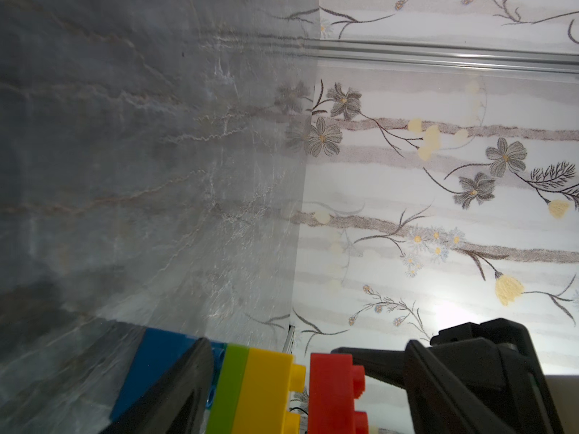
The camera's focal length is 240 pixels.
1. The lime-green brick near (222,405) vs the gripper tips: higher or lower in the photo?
lower
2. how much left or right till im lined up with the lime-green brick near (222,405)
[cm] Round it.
3 to the left
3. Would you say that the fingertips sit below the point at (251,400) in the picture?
no
